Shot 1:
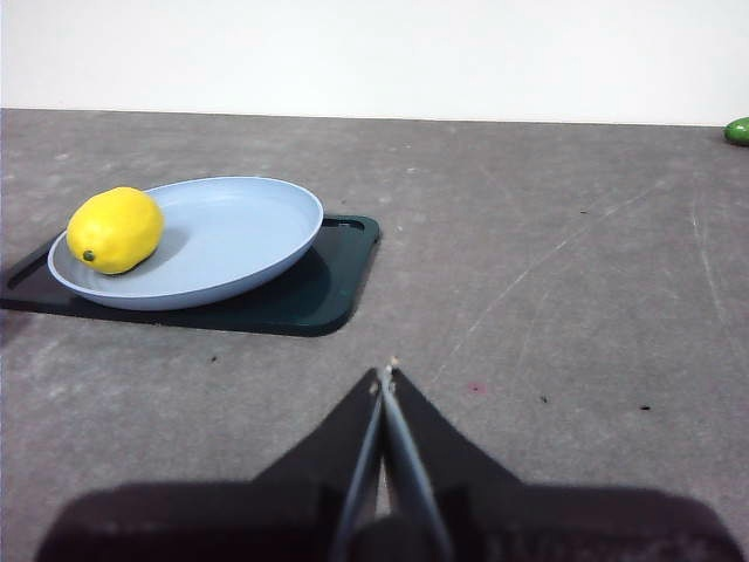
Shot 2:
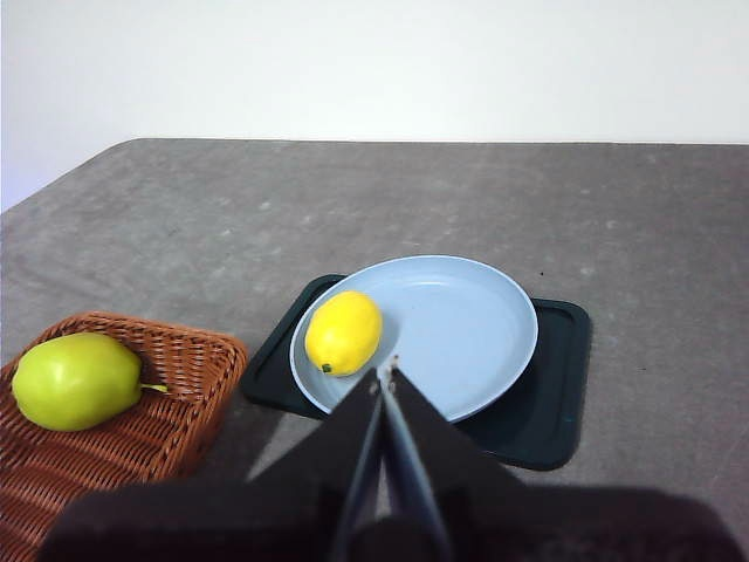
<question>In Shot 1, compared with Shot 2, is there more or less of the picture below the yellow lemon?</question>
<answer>more</answer>
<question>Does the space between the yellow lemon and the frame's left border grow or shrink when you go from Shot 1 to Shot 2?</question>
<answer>grow</answer>
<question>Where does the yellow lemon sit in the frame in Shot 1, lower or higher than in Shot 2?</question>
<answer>higher</answer>
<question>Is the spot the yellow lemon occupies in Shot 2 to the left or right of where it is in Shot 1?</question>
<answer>right</answer>
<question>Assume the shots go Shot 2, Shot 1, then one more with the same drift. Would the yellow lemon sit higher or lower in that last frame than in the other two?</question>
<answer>higher</answer>
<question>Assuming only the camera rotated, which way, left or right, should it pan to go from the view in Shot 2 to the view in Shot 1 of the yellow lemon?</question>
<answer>right</answer>
